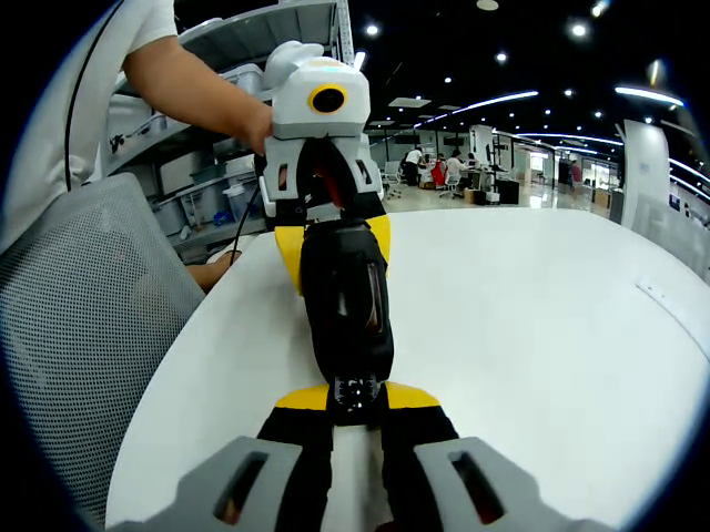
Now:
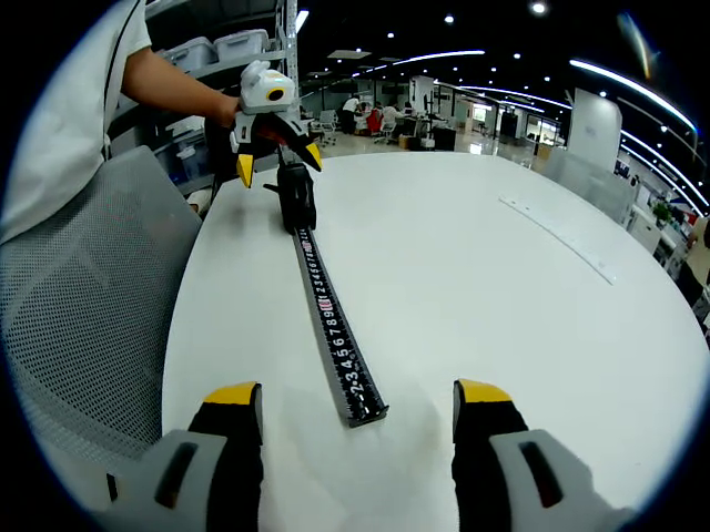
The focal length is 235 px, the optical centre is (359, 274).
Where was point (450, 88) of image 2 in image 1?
[508, 136]
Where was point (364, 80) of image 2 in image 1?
[426, 131]
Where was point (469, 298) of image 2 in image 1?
out of view
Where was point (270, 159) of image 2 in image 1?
[328, 208]
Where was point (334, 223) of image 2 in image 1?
[430, 365]
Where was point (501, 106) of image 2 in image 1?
[557, 153]
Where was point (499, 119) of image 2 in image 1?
[556, 166]
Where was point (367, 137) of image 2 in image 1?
[432, 191]
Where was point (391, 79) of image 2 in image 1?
[451, 129]
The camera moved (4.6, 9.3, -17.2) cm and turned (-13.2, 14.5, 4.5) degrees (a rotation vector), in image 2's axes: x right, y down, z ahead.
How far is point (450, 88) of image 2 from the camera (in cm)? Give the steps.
In image 1: (508, 136)
Lens distortion: too large to triangulate
Depth ≈ 425.3 cm
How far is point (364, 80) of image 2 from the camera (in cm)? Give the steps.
In image 1: (426, 131)
Lens distortion: too large to triangulate
Depth ≈ 441.6 cm
